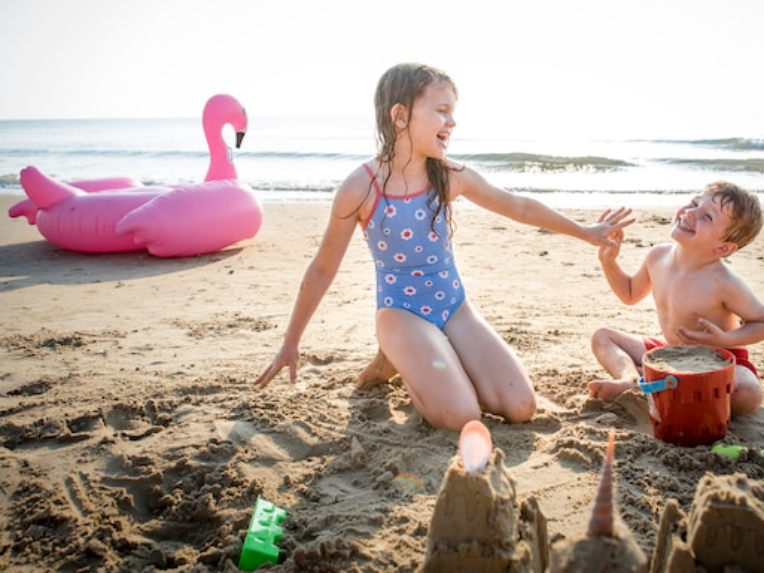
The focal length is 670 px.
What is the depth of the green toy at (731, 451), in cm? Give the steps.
Endpoints: (710, 450), (748, 453)
Physical size ≈ 15.3 cm
Size in pixels = √((748 − 710)² + (453 − 450)²) = 38 px
Distance = focal length × physical size ÷ size in pixels = 670 × 15.3 ÷ 38 = 269.8 cm
